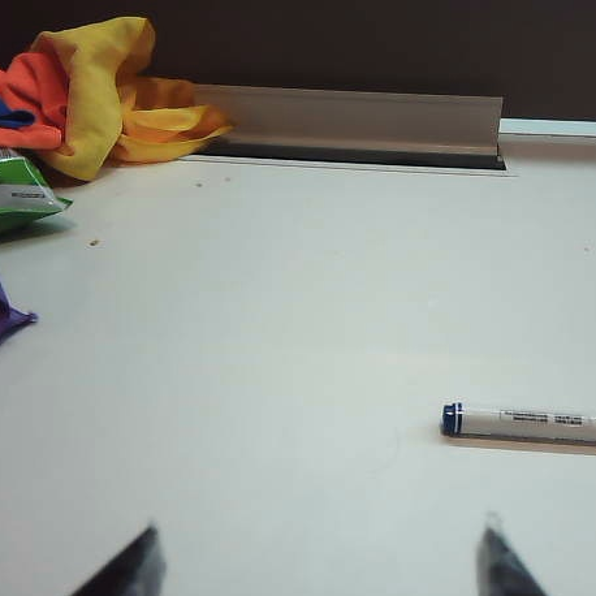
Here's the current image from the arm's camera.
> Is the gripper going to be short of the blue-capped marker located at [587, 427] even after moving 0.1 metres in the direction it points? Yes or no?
Yes.
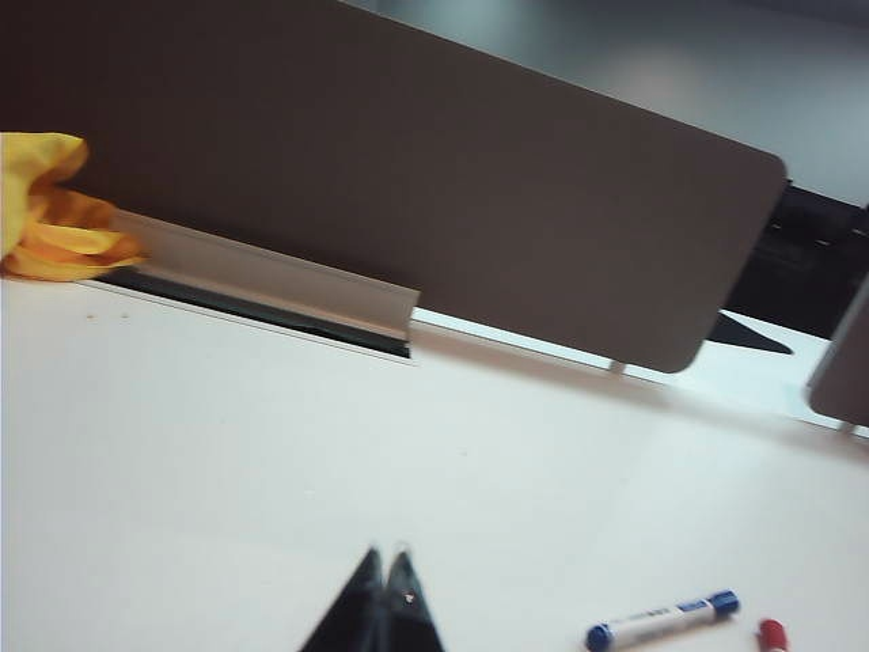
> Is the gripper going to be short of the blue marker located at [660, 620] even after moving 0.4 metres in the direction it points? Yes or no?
No.
